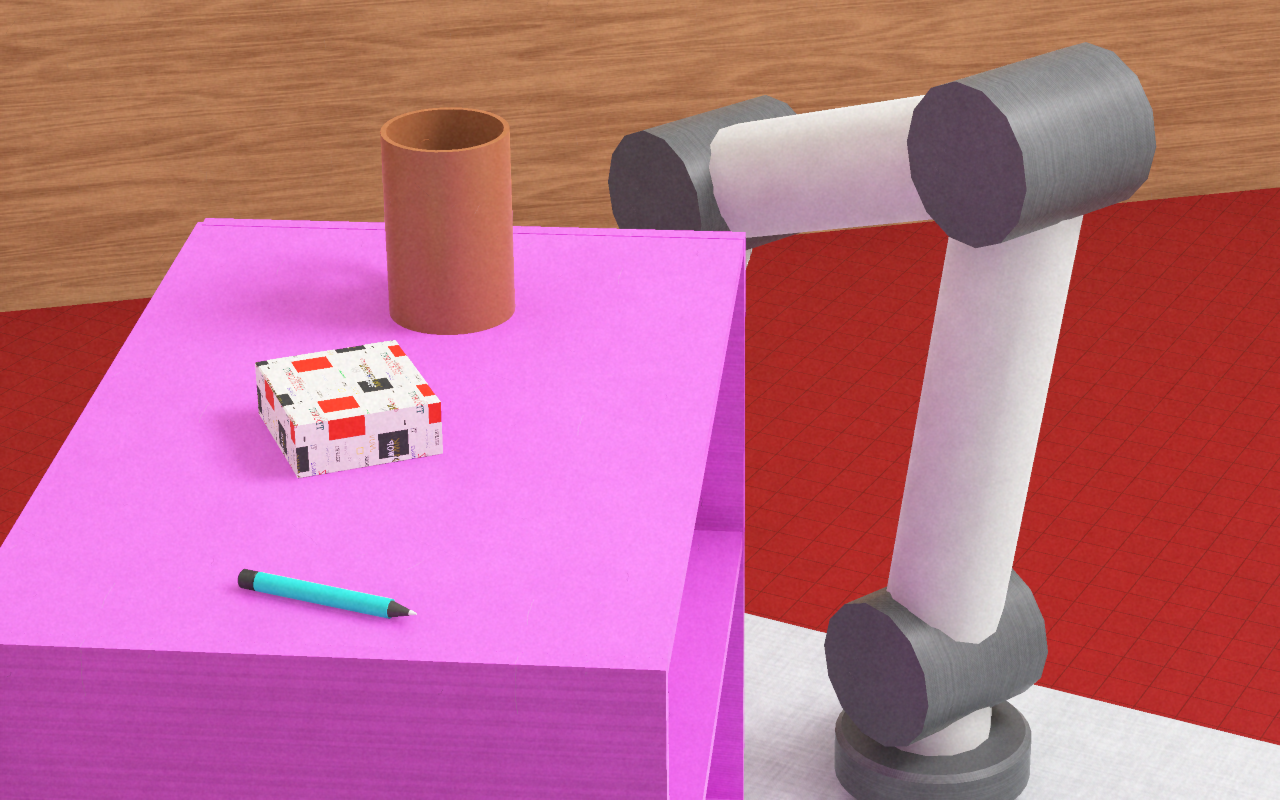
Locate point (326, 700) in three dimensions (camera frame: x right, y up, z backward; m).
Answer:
(-0.138, -0.132, -1.371)

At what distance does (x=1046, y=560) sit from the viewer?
3.973 meters

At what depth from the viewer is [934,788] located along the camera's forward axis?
1.935 metres

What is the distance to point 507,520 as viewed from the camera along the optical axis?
1.478m

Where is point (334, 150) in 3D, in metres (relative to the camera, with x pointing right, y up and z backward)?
(-0.466, 0.380, -4.745)

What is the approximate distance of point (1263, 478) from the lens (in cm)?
417.5

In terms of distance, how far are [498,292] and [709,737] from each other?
0.264 meters

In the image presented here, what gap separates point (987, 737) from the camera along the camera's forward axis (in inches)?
77.68

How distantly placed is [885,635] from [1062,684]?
5.976 ft

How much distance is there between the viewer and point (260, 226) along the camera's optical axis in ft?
5.964

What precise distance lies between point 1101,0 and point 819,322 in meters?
0.741

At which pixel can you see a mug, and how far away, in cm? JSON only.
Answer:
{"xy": [448, 220], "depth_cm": 164.6}

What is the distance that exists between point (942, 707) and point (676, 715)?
286mm

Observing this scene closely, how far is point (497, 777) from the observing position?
137.9 cm

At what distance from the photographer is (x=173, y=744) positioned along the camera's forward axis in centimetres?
138.9

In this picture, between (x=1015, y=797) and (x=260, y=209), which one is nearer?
(x=1015, y=797)

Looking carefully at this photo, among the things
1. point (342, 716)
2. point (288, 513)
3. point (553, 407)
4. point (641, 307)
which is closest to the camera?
point (342, 716)
